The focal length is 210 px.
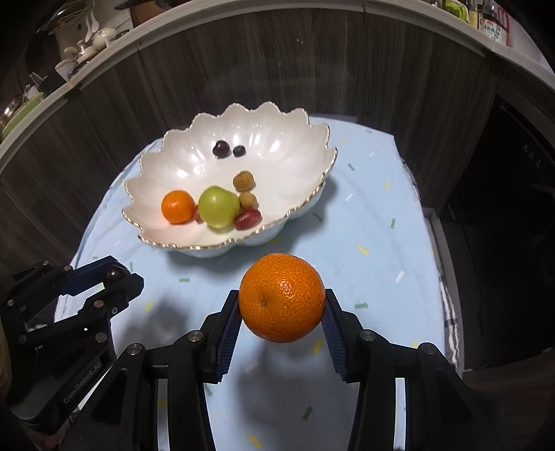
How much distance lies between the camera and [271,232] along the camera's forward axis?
0.188 metres

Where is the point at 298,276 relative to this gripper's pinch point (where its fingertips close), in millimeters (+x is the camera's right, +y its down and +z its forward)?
(7, -19, -30)

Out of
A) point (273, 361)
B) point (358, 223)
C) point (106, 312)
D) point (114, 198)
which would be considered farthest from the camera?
point (114, 198)

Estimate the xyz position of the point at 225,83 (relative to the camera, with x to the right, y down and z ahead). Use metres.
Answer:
(-0.148, -0.415, 0.450)

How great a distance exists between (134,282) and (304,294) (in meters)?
0.122

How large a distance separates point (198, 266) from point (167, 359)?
0.588 feet

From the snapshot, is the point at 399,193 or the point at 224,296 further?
the point at 399,193

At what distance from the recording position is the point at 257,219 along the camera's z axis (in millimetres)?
244

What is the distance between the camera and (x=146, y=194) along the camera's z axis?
25.9 centimetres

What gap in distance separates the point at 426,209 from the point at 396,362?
0.893 m

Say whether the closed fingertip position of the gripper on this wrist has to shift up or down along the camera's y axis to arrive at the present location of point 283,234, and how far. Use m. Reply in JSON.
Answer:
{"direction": "up", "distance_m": 0.042}

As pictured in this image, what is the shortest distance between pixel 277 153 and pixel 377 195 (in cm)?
16.4

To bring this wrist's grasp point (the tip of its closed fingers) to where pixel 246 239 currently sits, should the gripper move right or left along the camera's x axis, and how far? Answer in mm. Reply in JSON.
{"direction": "left", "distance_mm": 30}

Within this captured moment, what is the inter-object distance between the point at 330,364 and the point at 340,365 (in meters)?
0.116

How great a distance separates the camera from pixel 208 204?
224 mm

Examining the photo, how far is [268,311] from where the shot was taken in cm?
9.4

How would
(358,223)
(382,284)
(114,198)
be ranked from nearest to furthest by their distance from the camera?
(382,284)
(358,223)
(114,198)

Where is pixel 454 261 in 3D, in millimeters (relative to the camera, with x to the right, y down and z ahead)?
(619, 80, 573)

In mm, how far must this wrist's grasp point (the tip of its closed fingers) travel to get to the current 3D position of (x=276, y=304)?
36

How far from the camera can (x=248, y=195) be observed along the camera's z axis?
9.95 inches

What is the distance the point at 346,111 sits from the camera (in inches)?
19.19

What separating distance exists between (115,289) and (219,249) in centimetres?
9.8

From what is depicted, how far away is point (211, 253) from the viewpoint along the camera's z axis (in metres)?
0.189

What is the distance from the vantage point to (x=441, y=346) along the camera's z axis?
0.148m

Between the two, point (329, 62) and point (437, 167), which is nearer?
point (329, 62)

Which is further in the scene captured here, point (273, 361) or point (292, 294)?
point (273, 361)

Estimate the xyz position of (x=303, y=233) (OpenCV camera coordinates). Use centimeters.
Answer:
(2.6, -0.6, 24.4)
